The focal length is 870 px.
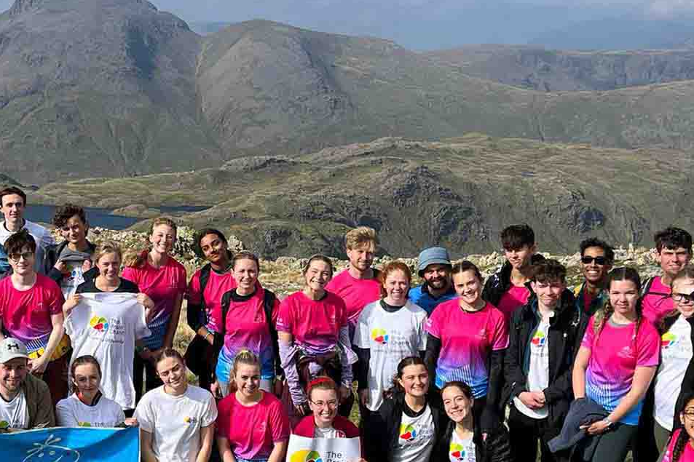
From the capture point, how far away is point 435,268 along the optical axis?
35.9 feet

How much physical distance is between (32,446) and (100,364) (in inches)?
57.7

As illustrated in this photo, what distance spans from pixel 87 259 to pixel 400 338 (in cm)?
440

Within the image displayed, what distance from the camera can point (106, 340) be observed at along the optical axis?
34.7 feet

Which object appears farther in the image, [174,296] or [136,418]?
[174,296]

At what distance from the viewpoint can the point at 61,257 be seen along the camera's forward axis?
38.1 ft

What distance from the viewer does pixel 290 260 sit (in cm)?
4517

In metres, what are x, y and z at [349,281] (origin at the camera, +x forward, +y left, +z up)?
(11.36, -0.02, -0.67)

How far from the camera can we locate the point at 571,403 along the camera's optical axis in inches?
389

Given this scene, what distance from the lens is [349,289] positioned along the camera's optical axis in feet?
37.1

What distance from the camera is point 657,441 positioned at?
31.6 ft

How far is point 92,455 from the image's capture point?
949 centimetres

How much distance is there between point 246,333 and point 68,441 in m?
2.58

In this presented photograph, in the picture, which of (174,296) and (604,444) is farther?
(174,296)

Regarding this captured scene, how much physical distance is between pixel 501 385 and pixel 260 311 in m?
2.99

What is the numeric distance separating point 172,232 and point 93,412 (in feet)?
8.27

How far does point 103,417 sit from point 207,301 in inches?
95.9

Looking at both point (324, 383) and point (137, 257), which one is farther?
point (137, 257)

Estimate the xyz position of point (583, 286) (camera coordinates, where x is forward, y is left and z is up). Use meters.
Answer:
(10.15, -2.58, -0.64)

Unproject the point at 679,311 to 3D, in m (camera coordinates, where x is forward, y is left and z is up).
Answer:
(9.64, -3.41, -0.87)

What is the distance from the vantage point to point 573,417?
968cm
